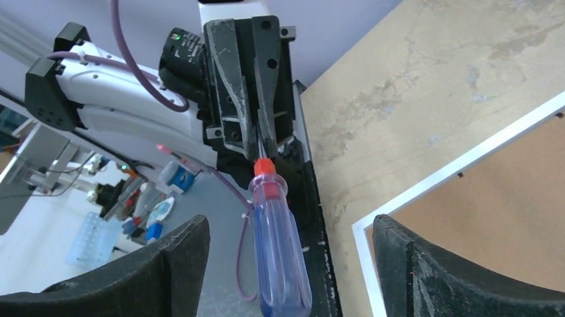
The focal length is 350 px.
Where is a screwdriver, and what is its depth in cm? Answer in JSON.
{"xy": [284, 294], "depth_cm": 12.4}
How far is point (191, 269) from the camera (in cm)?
12.3
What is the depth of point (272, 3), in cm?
64.3
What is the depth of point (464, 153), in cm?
38.1
